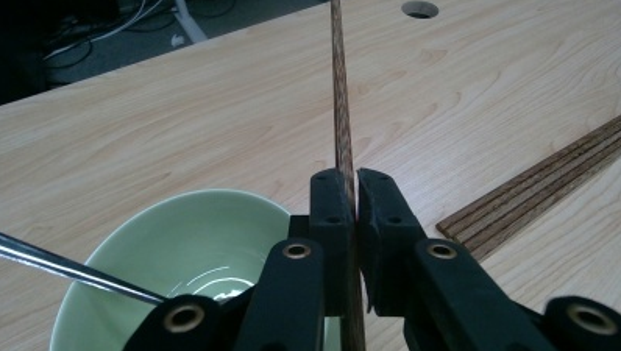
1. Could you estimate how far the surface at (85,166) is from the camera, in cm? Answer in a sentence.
The range from the camera to the surface at (85,166) is 29.3 centimetres.
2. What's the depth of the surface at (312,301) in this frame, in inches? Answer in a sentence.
The z-distance from the camera to the surface at (312,301) is 2.3 inches.
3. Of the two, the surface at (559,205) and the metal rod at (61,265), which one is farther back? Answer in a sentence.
Of the two, the surface at (559,205) and the metal rod at (61,265), the farther is the surface at (559,205).
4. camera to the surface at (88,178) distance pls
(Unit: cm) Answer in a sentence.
From where the picture was taken, the surface at (88,178) is about 28.4 centimetres away.
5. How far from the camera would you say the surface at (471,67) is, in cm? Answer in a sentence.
The estimated depth of the surface at (471,67) from the camera is 37.0 centimetres.
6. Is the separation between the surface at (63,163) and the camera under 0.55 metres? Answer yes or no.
Yes
